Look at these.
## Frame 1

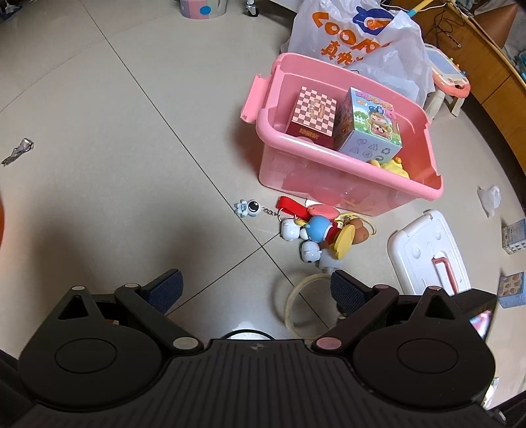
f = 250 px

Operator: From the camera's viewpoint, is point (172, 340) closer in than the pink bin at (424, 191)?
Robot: yes
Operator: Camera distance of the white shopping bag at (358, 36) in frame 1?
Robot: Around 366 millimeters.
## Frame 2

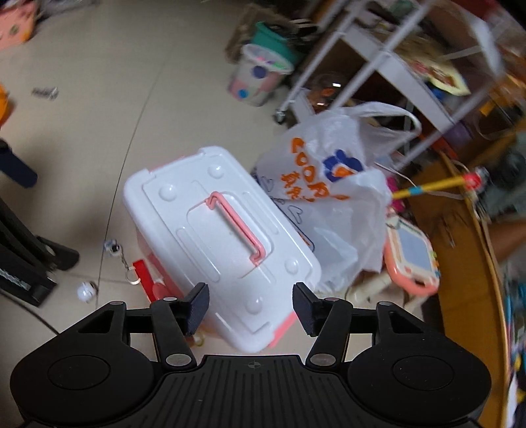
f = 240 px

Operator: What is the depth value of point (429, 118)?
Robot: Maybe 532 millimeters.
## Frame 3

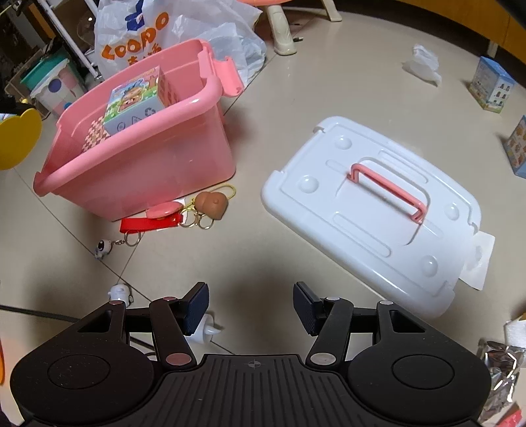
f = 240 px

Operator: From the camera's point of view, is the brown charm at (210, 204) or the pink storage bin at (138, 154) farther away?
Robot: The brown charm is the farther one.
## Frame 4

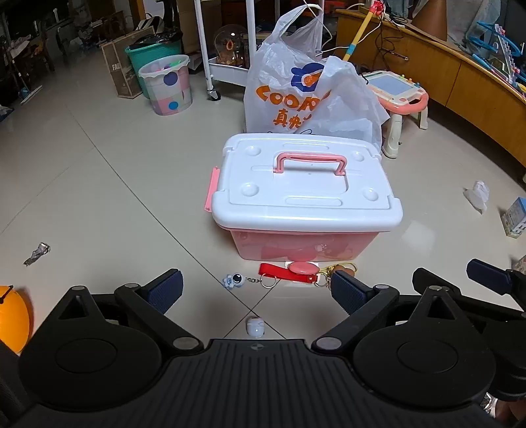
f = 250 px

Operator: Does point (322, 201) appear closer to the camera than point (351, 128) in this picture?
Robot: yes
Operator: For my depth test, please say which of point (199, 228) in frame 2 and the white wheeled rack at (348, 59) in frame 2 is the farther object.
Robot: The white wheeled rack at (348, 59) in frame 2 is the more distant one.
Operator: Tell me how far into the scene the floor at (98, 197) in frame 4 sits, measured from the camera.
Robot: Its depth is about 577 millimeters.
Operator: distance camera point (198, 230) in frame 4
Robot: 505 millimeters from the camera.
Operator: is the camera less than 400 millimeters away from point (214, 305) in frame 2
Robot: yes
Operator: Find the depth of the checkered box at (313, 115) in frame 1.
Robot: It's about 331 millimeters away.
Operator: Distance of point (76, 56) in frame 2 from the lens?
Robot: I'd estimate 555 millimeters.
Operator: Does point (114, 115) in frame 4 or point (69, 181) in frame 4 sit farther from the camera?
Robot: Looks like point (114, 115) in frame 4.
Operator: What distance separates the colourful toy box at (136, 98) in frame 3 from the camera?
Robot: Its depth is about 245 millimeters.
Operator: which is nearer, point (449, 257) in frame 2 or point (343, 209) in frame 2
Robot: That would be point (343, 209) in frame 2.
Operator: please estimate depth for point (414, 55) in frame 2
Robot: Somewhere near 432 millimeters.
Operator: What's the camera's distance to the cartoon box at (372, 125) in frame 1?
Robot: 298 millimeters from the camera.
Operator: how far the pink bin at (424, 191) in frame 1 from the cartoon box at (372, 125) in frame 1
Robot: ~115 millimeters
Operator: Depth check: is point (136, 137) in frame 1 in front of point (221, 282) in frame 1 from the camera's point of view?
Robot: no
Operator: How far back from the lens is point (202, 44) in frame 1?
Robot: 529 millimeters from the camera.
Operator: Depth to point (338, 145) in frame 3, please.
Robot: Roughly 311 millimeters.
